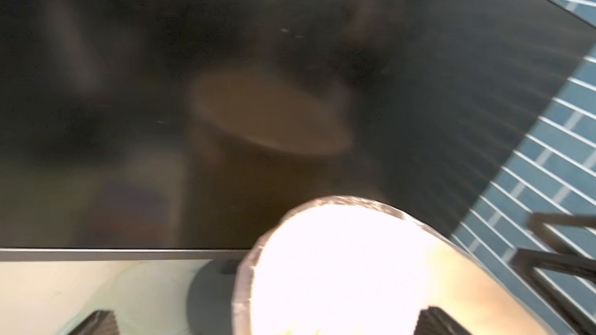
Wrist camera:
tool-frame planar TCP move to the glossy black flat monitor at pixel column 215, row 2: left by 4.0 cm; up by 6.2 cm
the round white plastic bin at pixel column 313, row 272 L/R of the fingertips: right
TCP approach distance the glossy black flat monitor at pixel column 215, row 2: 19.5 cm
